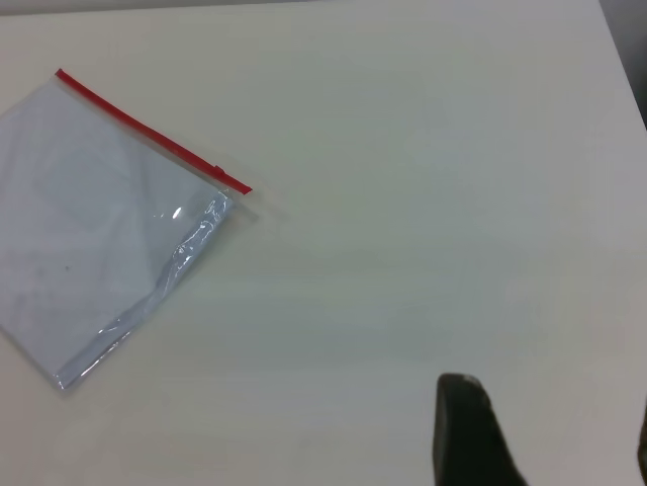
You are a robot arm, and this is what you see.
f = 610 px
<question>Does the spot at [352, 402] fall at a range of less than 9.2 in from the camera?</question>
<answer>no</answer>
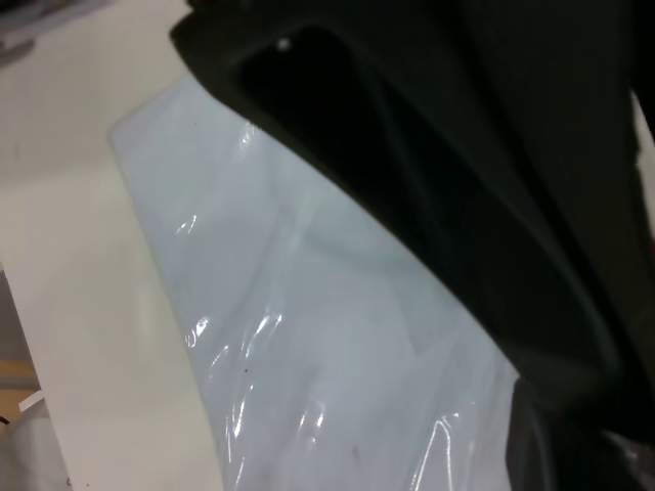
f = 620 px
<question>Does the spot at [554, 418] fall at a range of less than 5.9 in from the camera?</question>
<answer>yes</answer>
